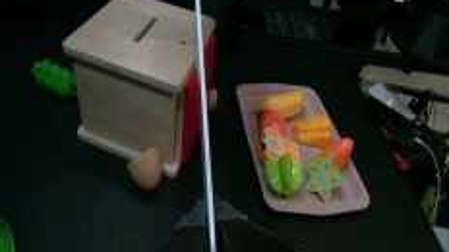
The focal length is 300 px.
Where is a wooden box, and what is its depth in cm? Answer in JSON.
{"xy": [132, 61], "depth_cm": 34.2}
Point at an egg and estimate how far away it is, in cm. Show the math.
Location: (148, 169)
Edge pixels: (128, 167), (161, 167)
Size in the image = 161 - 128 = 33 px
Physical size ≈ 3.9 cm
Depth = focal length * physical size / size in the image = 300 * 3.9 / 33 = 35.5 cm
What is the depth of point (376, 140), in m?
0.511
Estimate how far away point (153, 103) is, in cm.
35.5
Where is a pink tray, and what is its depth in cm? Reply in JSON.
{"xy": [353, 196], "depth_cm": 42.1}
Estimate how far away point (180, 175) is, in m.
0.404
